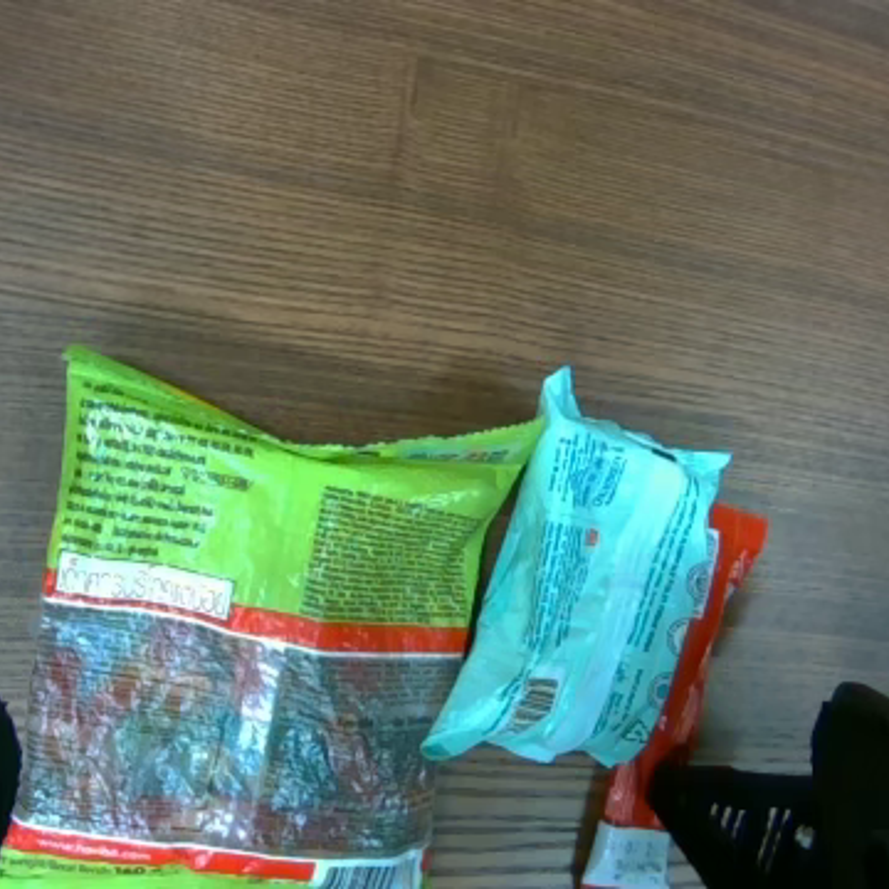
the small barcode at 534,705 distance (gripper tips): 16.1 centimeters.
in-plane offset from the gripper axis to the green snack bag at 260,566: 4.5 centimeters to the left and 5.9 centimeters down.
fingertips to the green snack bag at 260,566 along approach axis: 12.0 centimeters.
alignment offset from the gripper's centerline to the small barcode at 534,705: 3.5 centimeters to the right and 10.7 centimeters down.
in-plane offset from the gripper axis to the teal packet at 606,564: 5.9 centimeters to the right and 7.2 centimeters down.
